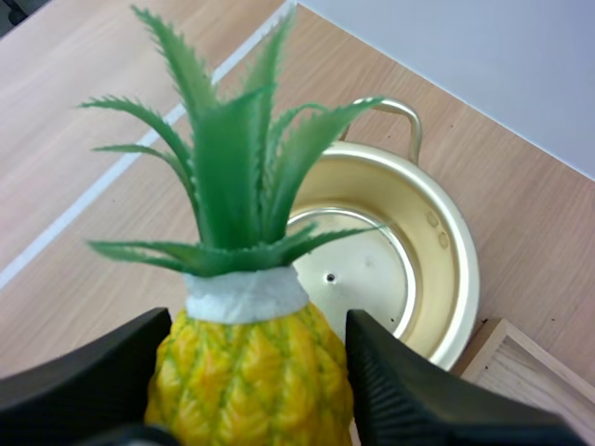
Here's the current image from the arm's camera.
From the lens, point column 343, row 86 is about 33.1 cm away.
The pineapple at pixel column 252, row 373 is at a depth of 8.1 cm.
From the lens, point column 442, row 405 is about 6.3 cm away.
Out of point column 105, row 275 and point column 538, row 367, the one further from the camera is point column 105, row 275.
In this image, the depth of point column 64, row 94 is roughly 35.1 cm.
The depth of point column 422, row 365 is 8.2 cm.
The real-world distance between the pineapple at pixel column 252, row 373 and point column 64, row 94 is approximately 38.4 cm.
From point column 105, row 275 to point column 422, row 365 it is 28.1 cm.
